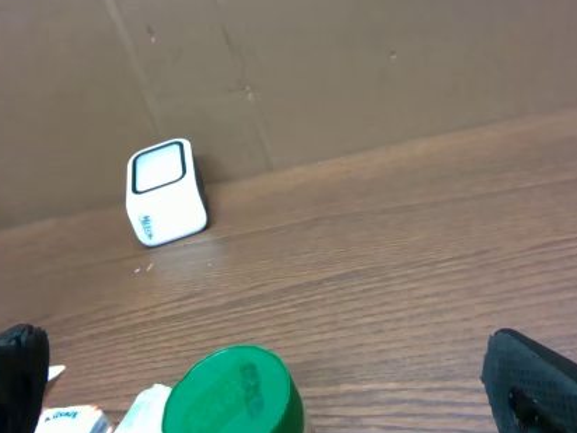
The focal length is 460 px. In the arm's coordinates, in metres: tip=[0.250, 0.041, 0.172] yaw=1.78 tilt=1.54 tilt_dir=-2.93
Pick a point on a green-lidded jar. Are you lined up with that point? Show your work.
Green-lidded jar: pixel (234, 400)
Going straight down, the gripper lands: below the picture
Gap right in the picture ≈ -0.050 m
Gap up in the picture ≈ 0.080 m
Picture right, in the arm's axes = (cos(yaw), sin(yaw)) = (cos(1.78), sin(1.78)) = (-0.208, 0.978)
Picture up, in the arm's axes = (-sin(yaw), cos(yaw)) = (-0.978, -0.208)
Move = gap right · picture right + gap up · picture up = -0.050 · (-0.208, 0.978) + 0.080 · (-0.978, -0.208) = (-0.068, -0.066) m
New position = tip + move = (0.250, 0.041) + (-0.068, -0.066) = (0.182, -0.025) m
Distance to move = √((-0.068)² + (-0.066)²) = 0.095 m
Lined up (within 0.02 m)? 0.095 ≥ 0.02, so no
